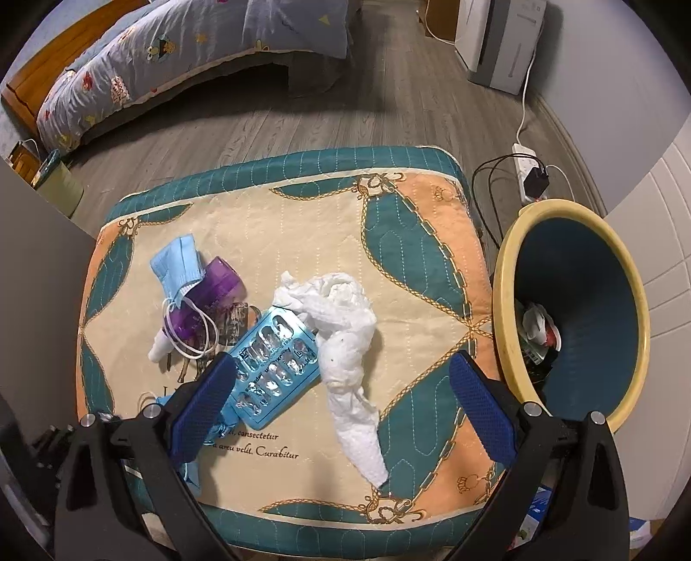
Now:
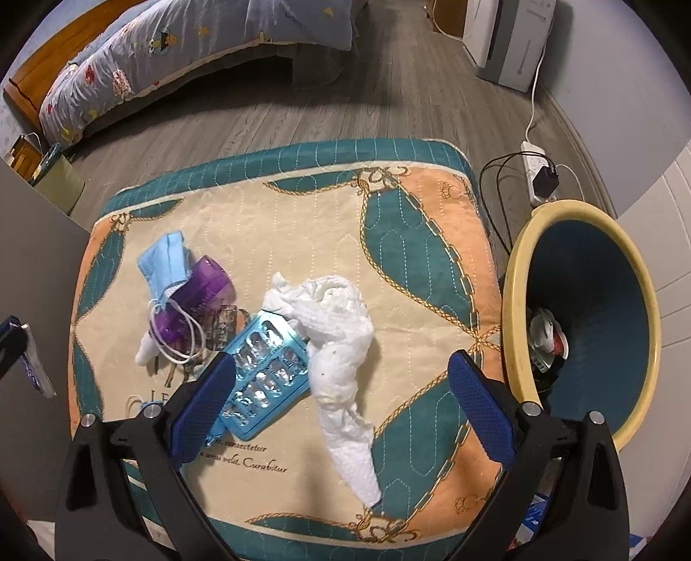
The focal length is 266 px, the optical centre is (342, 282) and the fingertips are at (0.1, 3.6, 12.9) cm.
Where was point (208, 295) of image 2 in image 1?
[221, 293]
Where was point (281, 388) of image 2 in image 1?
[292, 377]
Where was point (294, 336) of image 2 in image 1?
[304, 328]
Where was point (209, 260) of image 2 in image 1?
[221, 260]
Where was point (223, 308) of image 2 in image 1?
[235, 305]
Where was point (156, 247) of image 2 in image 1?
[169, 249]
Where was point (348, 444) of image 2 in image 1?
[356, 427]
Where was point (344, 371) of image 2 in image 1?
[351, 358]
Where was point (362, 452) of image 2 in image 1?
[369, 435]
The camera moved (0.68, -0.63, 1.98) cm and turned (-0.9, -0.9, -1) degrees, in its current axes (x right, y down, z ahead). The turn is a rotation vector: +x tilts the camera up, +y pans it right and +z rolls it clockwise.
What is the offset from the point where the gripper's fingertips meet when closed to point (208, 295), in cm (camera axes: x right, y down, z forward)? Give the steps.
Match in image 1: (221, 293)
Lens distortion: too large to triangulate
Estimated depth: about 20.3 cm
Right of the camera: about -11.2 cm
Down from the camera: about 1.1 cm
From the fingertips = (right, down, depth) - fingertips = (-11.2, 1.1, 20.3) - (0.1, 3.6, 12.9) = (-11.3, -2.5, 7.4) cm
Between the fingers? no
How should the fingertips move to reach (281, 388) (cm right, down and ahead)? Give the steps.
Match in image 1: (292, 377)
Lens distortion: too large to triangulate
Estimated depth: about 18.0 cm
Right of the camera: about -4.4 cm
Down from the camera: about 7.7 cm
From the fingertips = (right, down, depth) - fingertips = (-4.4, 7.7, 18.0) - (0.1, 3.6, 12.9) = (-4.5, 4.1, 5.1) cm
Between the fingers? no
